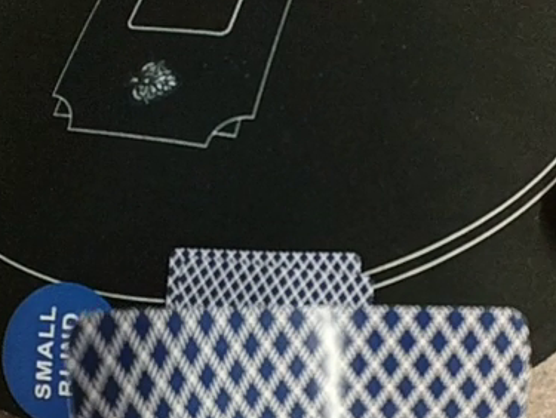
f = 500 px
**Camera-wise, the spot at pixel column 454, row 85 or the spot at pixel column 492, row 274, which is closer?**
The spot at pixel column 492, row 274

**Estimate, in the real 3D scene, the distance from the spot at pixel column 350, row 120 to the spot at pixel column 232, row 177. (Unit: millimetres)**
~46 millimeters

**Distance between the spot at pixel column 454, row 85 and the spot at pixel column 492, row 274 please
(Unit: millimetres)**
~74 millimeters

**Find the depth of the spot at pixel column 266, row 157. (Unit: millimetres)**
~173 millimeters

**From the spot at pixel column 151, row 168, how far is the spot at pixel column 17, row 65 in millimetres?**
~91 millimeters

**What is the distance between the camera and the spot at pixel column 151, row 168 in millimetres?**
~175 millimeters

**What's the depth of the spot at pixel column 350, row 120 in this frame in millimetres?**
~175 millimeters

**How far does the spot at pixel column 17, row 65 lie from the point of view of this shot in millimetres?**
~199 millimeters

